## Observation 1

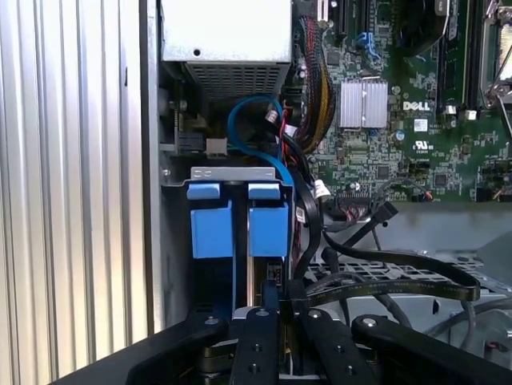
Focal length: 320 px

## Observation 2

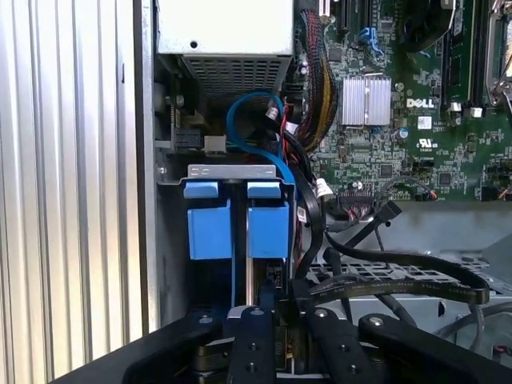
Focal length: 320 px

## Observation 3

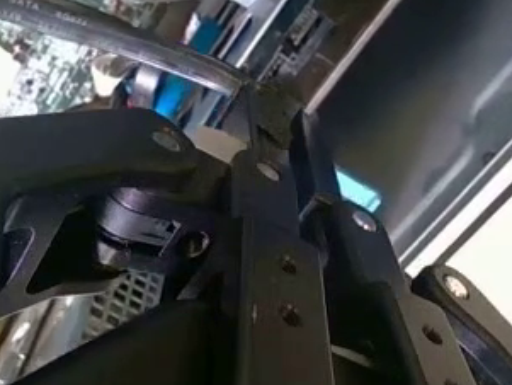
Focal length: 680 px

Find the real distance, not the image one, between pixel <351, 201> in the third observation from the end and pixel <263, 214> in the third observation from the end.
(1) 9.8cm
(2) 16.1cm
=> 2
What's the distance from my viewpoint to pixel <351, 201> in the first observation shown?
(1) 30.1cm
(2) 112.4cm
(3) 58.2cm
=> 1
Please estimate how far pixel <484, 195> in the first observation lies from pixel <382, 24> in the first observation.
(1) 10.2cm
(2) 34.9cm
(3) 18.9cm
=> 3
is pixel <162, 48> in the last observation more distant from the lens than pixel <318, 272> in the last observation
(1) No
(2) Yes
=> 2
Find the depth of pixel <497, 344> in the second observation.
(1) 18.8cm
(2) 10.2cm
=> 1
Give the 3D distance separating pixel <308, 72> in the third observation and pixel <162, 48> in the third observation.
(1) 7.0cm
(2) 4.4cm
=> 2
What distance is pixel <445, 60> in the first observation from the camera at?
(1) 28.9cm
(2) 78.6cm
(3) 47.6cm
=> 1
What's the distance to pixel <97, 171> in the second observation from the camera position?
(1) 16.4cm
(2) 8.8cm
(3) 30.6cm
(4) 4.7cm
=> 3
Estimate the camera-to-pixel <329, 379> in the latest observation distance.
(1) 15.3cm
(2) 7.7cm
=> 2
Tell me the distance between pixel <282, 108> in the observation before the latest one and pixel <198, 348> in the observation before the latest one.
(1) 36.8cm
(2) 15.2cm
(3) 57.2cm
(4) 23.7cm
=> 2
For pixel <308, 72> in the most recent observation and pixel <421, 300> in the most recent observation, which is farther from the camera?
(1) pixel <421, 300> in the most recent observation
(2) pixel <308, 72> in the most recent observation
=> 2
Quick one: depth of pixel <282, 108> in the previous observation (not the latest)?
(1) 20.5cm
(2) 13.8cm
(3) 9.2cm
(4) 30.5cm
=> 1
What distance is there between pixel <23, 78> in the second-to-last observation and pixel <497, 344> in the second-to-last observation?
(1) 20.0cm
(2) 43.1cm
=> 2
